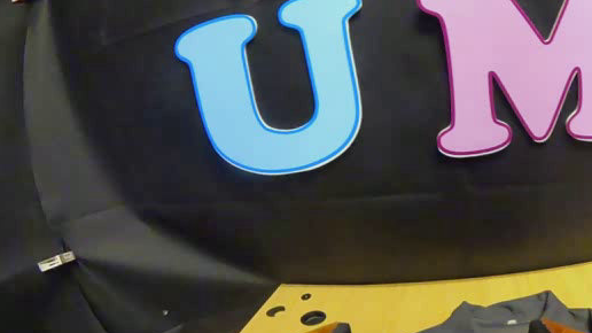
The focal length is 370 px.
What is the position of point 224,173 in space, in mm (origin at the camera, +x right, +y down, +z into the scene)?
(-141, 16, 702)

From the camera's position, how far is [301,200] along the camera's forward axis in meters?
0.68

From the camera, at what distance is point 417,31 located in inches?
19.53

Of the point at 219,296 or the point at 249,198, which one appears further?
the point at 219,296

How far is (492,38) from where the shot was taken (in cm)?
44.8

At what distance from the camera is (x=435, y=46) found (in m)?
0.49

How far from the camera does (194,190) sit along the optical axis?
74.5 cm

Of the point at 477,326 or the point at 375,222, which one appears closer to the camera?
the point at 477,326

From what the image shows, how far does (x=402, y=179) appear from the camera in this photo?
593 mm

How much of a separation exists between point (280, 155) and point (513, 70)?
409mm

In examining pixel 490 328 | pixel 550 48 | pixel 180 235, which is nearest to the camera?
pixel 550 48

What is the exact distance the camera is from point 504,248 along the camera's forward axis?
1.960 ft

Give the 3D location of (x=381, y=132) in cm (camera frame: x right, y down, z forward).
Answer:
(13.5, -6.1, 57.0)

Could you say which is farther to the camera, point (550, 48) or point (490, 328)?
point (490, 328)

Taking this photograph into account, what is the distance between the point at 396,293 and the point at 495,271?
0.704 feet

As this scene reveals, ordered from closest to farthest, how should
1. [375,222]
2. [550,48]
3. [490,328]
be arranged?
[550,48] < [490,328] < [375,222]

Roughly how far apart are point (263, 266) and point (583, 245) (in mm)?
702

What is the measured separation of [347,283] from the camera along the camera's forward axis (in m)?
0.79

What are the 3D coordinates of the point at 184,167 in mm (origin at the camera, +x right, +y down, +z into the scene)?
(-232, 2, 728)

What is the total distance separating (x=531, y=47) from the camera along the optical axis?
1.398ft

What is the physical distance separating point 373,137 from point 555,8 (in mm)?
372

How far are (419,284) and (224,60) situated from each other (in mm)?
634

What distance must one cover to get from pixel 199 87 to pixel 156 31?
0.559 ft
